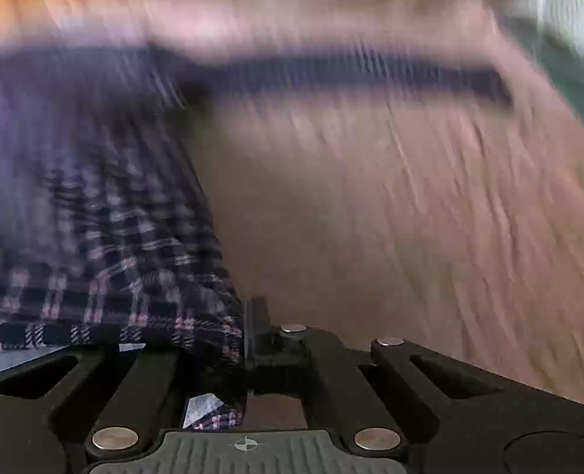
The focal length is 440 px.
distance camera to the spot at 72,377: 3 in
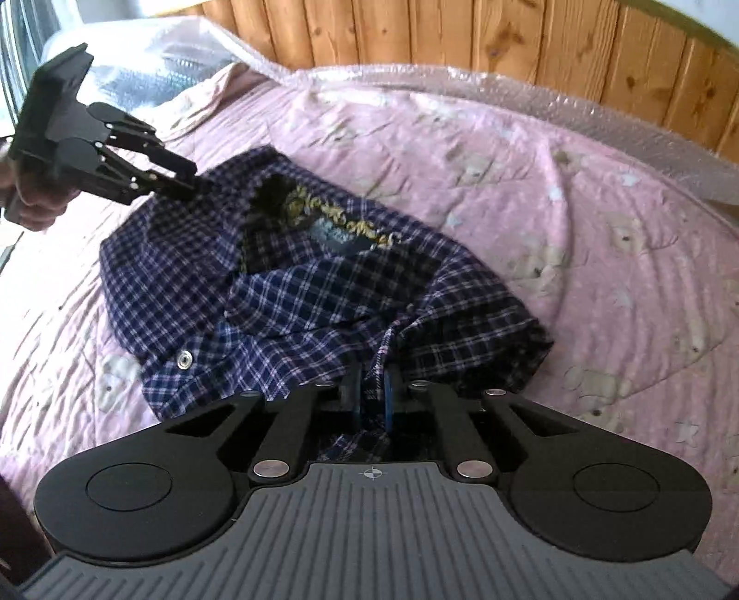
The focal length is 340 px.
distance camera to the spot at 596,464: 2 in
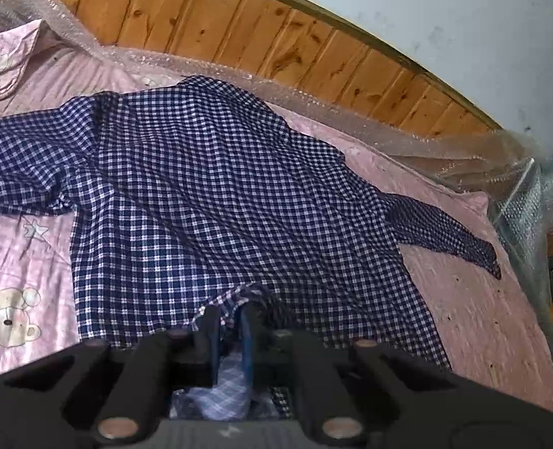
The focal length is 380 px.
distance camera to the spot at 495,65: 28 in
